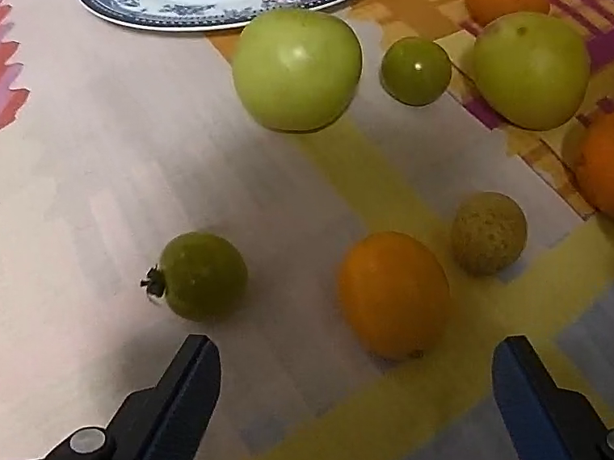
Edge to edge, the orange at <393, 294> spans 3.3 centimetres.
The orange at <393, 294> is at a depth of 13.6 centimetres.
